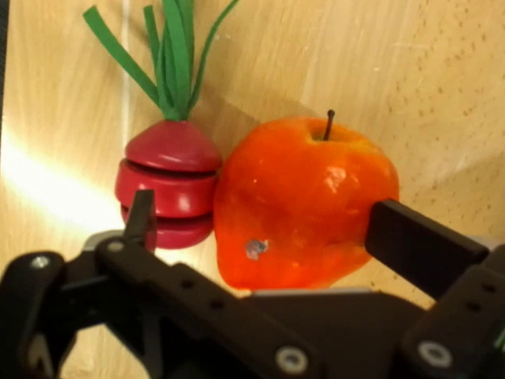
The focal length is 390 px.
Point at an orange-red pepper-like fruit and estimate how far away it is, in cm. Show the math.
Pixel: (302, 179)
Edge pixels: (214, 204), (376, 201)
Apparent size = sqrt((376 - 214)^2 + (204 - 201)^2) = 162 px
Real size ≈ 6.5 cm
Depth = focal length * real size / apparent size = 390 * 6.5 / 162 = 15.6 cm
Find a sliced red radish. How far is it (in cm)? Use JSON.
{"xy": [169, 189], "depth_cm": 16.9}
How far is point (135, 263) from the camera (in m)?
0.097
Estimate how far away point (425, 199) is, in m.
0.208
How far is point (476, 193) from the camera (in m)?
0.205
